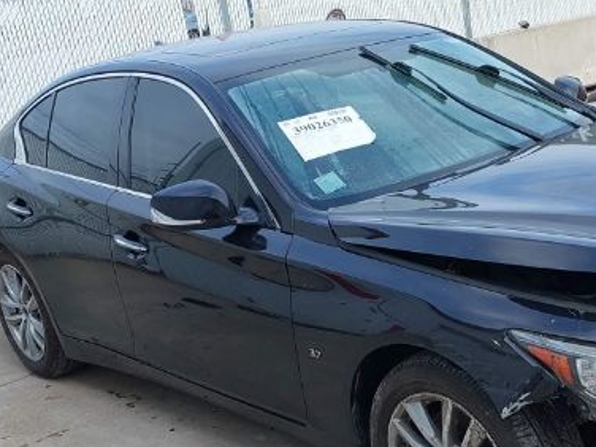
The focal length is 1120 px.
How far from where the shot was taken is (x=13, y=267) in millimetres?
6064

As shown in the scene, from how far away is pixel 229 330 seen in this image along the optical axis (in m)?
4.33

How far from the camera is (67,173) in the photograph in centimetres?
537

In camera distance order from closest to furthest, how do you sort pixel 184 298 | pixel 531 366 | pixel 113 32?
pixel 531 366 → pixel 184 298 → pixel 113 32

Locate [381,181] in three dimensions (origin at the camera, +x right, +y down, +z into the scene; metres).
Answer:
(0.31, -0.15, 4.11)

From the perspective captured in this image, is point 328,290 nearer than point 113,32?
Yes

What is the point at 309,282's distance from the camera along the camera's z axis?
388cm

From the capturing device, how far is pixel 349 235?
12.4ft

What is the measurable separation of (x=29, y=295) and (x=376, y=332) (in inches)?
115

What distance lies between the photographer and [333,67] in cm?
464

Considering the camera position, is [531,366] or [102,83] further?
[102,83]

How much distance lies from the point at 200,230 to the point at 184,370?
2.34ft

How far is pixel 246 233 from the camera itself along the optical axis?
4145 millimetres

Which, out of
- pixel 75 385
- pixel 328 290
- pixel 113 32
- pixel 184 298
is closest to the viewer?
pixel 328 290

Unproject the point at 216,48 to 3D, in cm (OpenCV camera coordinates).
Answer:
(-35, -76, 499)

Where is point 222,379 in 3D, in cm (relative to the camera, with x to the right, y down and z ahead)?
(-30, 63, 449)

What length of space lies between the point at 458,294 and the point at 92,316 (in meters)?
2.43

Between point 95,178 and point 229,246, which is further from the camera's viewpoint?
point 95,178

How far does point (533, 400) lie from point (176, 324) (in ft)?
6.24

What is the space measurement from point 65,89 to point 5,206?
73 cm

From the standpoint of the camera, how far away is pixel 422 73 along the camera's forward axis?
15.7 feet

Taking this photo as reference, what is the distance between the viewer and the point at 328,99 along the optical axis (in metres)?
4.43

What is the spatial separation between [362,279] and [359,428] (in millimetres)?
576
